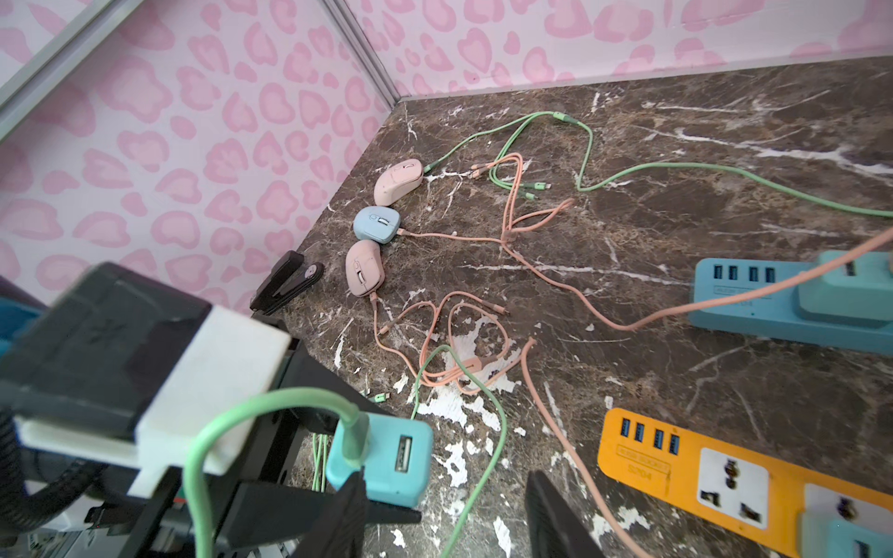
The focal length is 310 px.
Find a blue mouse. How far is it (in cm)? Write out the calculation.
Pixel: (376, 222)
Endpoints: (373, 239), (379, 206)
Size in pixels = √((379 - 373)² + (239 - 206)²) = 34 px
Physical size ≈ 5.7 cm
Depth = focal length × physical size / size in pixels = 310 × 5.7 / 34 = 52.0 cm
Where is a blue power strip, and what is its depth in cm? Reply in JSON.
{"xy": [770, 316], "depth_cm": 23.4}
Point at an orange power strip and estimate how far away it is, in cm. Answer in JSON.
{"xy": [742, 489], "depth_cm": 20.2}
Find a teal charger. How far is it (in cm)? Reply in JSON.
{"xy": [401, 438], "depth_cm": 12.6}
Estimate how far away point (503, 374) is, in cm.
34.1
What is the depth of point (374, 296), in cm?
48.5
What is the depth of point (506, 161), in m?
0.490
